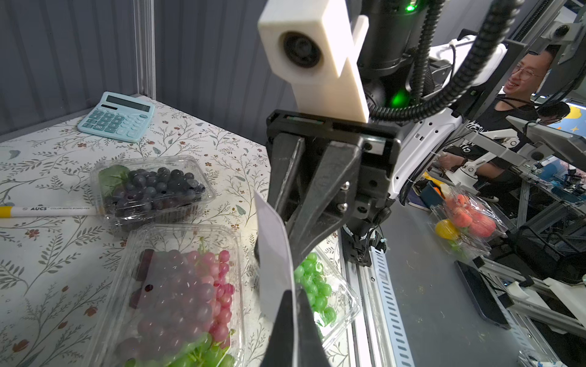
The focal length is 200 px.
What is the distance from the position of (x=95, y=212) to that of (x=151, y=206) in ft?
0.344

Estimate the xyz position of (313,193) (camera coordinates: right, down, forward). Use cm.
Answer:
(1.2, 0.6, 11.9)

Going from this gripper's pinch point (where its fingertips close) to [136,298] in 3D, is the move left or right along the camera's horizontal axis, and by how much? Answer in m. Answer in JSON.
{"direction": "left", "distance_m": 0.185}

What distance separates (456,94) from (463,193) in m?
0.771

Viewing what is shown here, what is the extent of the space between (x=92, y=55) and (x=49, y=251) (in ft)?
1.647

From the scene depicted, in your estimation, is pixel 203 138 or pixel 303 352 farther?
pixel 203 138

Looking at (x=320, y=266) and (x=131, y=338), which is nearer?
(x=131, y=338)

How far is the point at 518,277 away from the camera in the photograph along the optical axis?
678 millimetres

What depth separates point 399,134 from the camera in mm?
123

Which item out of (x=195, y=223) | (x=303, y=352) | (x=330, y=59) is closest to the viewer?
(x=303, y=352)

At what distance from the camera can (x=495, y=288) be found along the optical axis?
23.85 inches

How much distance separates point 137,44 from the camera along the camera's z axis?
2.138 feet

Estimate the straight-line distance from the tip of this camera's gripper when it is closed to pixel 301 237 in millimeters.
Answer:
30

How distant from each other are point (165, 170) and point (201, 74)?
0.460 m

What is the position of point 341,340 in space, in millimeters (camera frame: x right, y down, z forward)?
(83, 249, 347)

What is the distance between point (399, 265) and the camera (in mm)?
534

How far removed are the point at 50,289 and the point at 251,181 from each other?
15.24 inches

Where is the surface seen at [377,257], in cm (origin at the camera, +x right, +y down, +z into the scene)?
(21.6, 17.9, 52.8)

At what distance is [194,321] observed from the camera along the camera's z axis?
0.800ft

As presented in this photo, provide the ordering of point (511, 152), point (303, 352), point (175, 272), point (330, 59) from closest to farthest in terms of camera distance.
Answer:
point (303, 352), point (330, 59), point (175, 272), point (511, 152)

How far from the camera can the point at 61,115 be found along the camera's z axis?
51.2 cm

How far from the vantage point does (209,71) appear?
694 millimetres

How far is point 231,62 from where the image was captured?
2.199 ft

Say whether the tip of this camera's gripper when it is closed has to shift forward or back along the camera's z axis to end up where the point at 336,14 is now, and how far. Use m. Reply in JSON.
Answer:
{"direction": "back", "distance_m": 0.020}

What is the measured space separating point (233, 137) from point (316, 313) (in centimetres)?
56.8

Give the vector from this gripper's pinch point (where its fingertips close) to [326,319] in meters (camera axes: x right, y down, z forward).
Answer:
(0.051, 0.144, 0.218)
